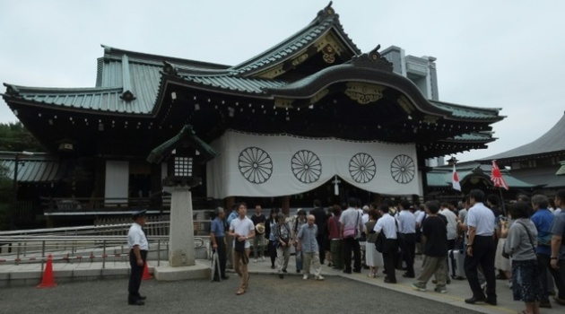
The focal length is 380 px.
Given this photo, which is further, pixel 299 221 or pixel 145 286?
pixel 299 221

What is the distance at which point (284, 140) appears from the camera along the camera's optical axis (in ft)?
47.4

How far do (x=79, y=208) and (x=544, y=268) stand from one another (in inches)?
531

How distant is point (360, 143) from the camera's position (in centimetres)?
1598

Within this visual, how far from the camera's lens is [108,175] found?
14.9 m

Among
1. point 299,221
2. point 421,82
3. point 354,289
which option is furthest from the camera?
point 421,82

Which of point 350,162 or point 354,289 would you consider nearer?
point 354,289

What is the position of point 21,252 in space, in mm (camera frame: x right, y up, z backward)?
(-7605, -2778, -11008)

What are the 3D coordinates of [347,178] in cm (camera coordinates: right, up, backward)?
(263, -85, -1531)

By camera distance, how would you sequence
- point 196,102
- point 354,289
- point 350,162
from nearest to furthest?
point 354,289, point 196,102, point 350,162

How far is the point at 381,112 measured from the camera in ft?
52.5

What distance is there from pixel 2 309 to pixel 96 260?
12.4 feet

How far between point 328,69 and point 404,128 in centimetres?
552

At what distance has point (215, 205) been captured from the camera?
1401 cm

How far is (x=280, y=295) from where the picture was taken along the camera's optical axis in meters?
7.23

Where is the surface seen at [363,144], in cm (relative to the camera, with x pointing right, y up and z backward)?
(343, 51, -1599)

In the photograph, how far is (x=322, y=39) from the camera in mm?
15836

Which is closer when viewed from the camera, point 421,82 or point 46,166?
point 46,166

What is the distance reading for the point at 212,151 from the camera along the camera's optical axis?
9.70m

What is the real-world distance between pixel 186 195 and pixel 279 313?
432 centimetres

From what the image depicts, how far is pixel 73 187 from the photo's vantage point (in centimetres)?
1611

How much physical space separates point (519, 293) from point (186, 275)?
6492mm

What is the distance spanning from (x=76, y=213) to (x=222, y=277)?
7303 millimetres
